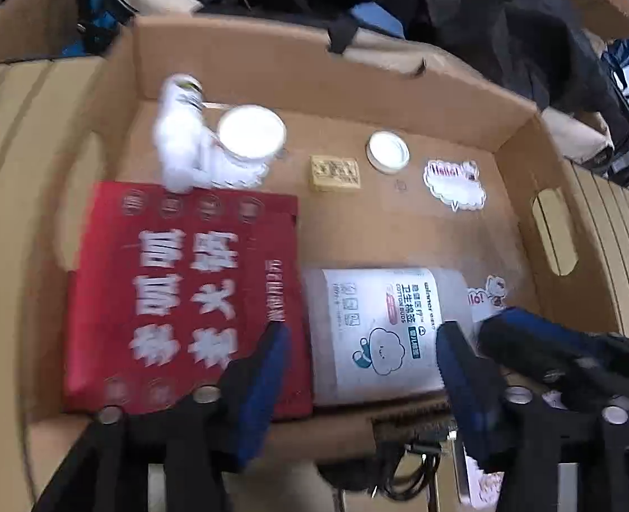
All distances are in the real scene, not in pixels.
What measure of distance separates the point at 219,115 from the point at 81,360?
6.72 inches

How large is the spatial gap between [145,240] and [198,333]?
0.154 ft

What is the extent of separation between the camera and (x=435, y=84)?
0.216m

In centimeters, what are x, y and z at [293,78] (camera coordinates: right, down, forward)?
(-1.7, -11.6, 20.6)

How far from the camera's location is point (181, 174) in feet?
0.494

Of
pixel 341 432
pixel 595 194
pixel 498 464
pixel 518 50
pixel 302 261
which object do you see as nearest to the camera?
pixel 498 464

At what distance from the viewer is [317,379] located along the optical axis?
0.132 meters

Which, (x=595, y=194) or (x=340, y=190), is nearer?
(x=340, y=190)

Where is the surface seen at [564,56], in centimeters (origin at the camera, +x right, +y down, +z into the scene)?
(25.6, -21.1, 24.6)

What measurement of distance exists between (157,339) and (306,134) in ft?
0.533

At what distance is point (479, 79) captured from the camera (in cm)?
21.5

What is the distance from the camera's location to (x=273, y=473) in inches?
5.90

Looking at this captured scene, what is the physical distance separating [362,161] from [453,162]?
8.6cm

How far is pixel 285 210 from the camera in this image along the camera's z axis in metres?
0.162

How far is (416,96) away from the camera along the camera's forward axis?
227 mm

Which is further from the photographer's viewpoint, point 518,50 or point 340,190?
point 518,50

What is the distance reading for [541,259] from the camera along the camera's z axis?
232 mm
